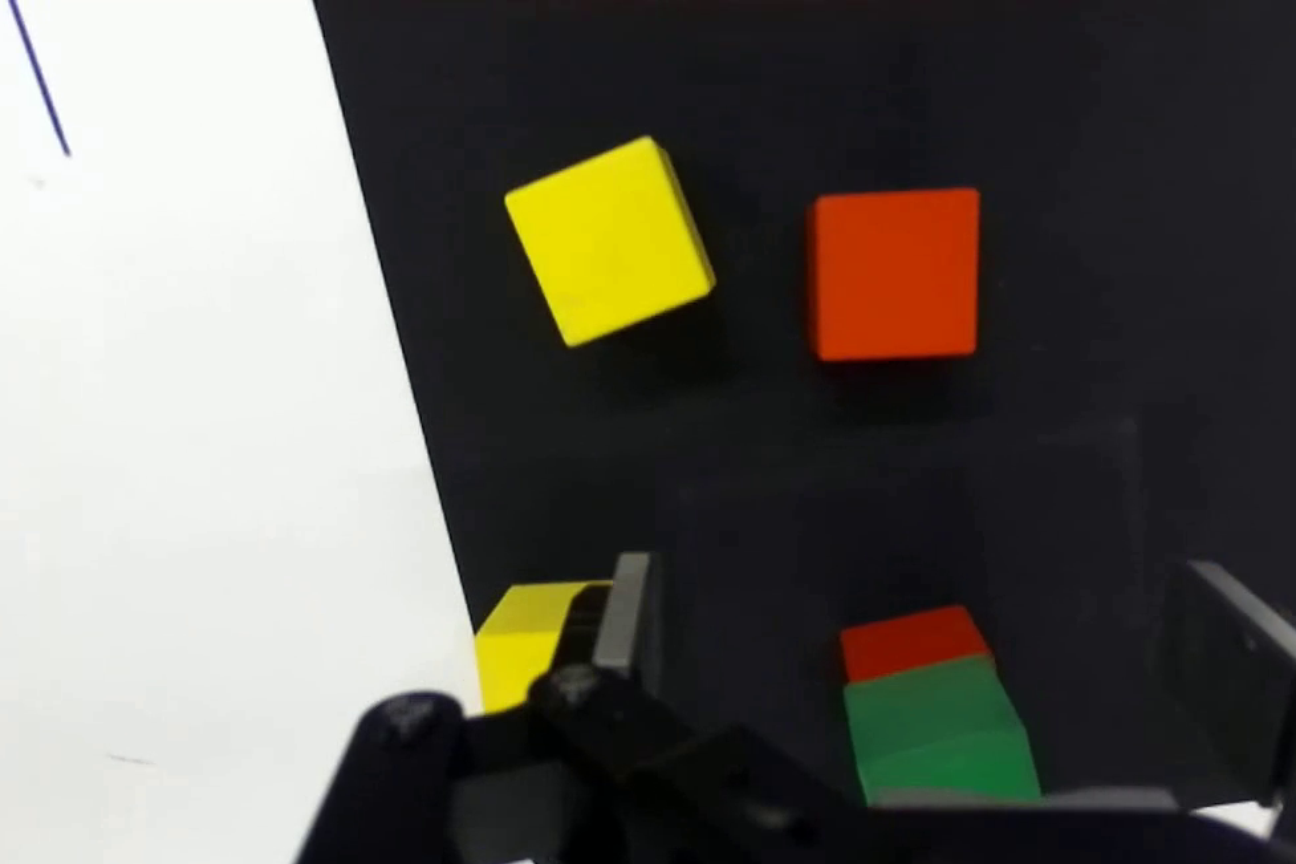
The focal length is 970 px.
Of the red block @ (896, 645) and the yellow cube @ (601, 216), which sits deeper in the scene?
the red block
Could you estimate how far the yellow block @ (519, 632) is from the camera, in inches?
around 13.2in
Could you tell me whether the yellow cube @ (601, 216) would fit into a gap 0.9in wide? Yes or no?
no
